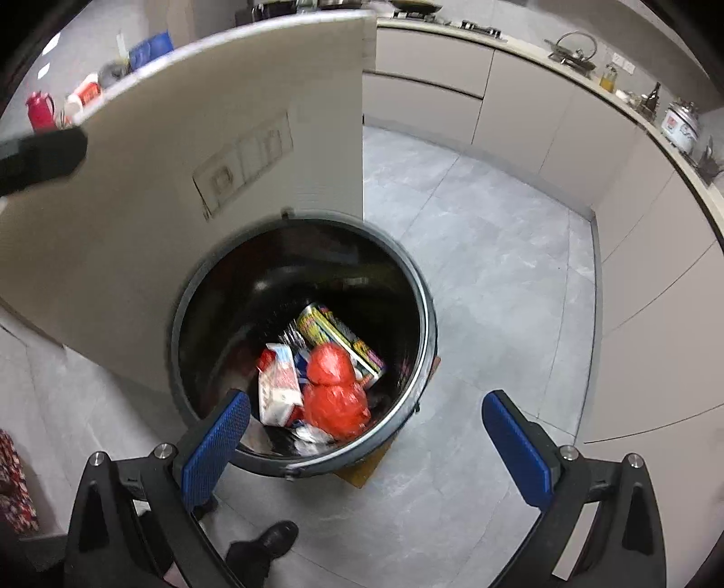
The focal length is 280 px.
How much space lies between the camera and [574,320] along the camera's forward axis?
37.30 inches

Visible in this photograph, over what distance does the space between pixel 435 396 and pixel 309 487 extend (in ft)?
1.60

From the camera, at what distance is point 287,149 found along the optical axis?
1.288 ft

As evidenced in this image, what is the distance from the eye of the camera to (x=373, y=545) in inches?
24.32

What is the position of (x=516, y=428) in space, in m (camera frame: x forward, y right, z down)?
(0.074, 0.049, 0.038)

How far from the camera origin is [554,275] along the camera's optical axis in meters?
1.05

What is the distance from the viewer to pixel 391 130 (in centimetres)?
157.2

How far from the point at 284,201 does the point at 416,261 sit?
70.1 cm

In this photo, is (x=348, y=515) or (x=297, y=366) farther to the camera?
(x=348, y=515)

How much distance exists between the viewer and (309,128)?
1.327 feet

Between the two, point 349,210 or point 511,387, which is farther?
point 511,387

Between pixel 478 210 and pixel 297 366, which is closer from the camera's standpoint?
pixel 297 366

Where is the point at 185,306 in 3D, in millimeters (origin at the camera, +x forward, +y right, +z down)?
(227, -172, -4)

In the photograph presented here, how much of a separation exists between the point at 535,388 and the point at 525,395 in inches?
2.06

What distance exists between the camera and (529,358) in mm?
879

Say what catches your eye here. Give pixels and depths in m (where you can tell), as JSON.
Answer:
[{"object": "red bag", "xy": [335, 389], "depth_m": 0.308}, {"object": "floor", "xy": [475, 272], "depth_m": 1.050}, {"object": "bin", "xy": [421, 290], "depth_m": 0.223}, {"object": "red jug", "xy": [39, 111]}, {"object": "black shoe", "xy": [276, 538], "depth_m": 0.554}]

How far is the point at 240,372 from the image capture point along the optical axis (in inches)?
13.54

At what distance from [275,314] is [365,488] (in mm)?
631
